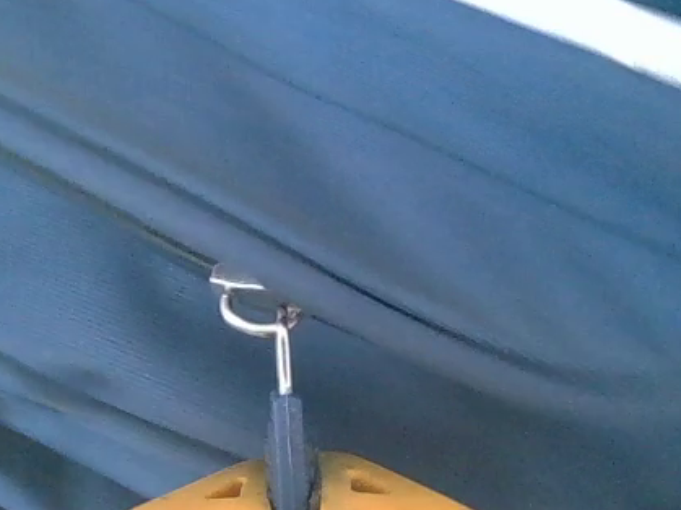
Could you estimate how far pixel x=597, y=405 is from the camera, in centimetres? I'd say 9.7 cm.
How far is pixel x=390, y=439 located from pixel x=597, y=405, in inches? It's about 1.3 in.
